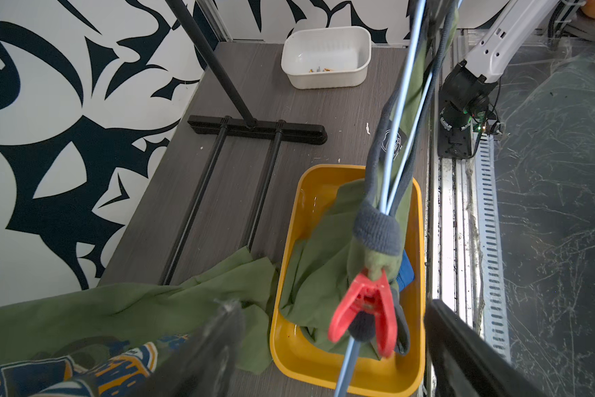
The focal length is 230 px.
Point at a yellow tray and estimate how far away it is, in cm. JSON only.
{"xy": [392, 376], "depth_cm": 38.2}
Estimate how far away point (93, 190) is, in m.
0.52
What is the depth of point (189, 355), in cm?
6.9
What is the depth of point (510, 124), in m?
0.55
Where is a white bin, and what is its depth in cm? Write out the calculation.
Location: (333, 48)
Endpoints: (281, 60), (370, 55)
Apparent size = sqrt((370 - 281)^2 + (60 - 55)^2) = 89 px
True size ≈ 25.6 cm
Distance = focal length * true size / apparent size = 230 * 25.6 / 89 = 66.2 cm
